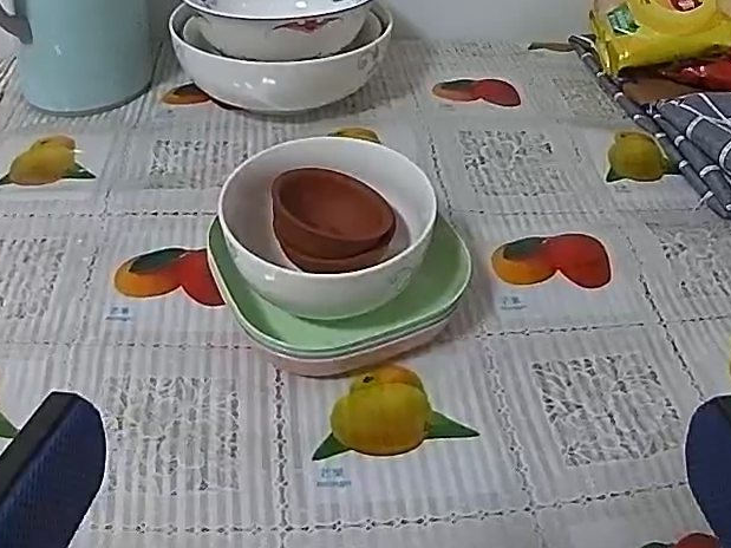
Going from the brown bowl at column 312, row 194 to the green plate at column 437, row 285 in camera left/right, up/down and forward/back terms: 7 cm right, 5 cm down and 2 cm back.
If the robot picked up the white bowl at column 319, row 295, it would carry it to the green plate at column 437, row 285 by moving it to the right in the frame.
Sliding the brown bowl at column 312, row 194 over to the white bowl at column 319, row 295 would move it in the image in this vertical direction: down.
